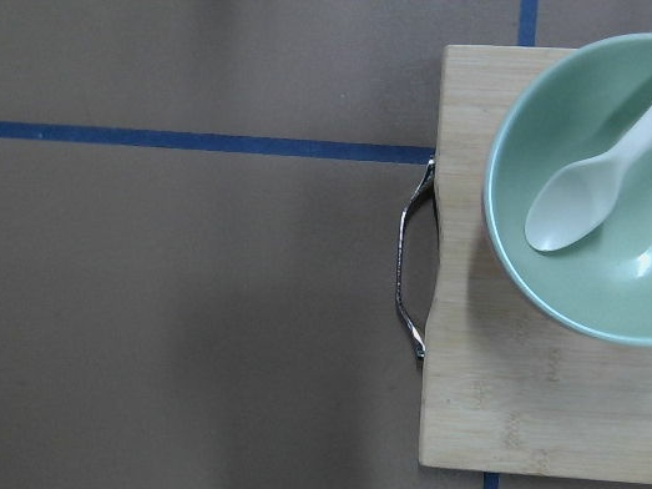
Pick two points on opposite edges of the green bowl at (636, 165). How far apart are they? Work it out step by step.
Real size ~ 13.6 cm
Edges: (636, 35), (636, 344)
Size in pixels = 344 - 35 = 309 px
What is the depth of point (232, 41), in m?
0.35
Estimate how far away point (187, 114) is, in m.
0.35
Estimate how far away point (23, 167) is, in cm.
35.4
